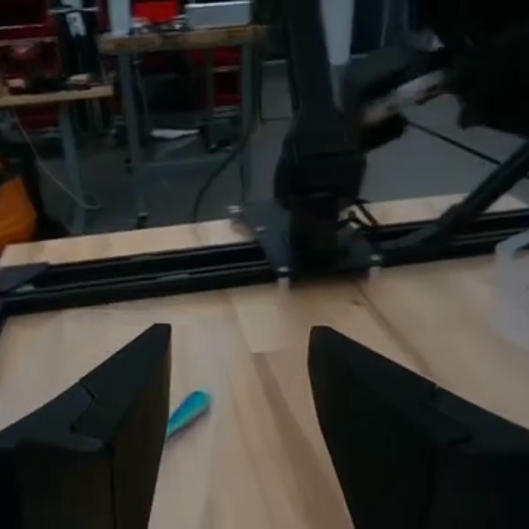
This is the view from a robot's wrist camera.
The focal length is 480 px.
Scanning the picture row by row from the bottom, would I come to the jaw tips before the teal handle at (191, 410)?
no
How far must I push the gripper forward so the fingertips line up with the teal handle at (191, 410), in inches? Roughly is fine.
about 9 in
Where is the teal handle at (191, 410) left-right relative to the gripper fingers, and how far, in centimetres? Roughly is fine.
left by 2 cm
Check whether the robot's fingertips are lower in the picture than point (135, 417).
no
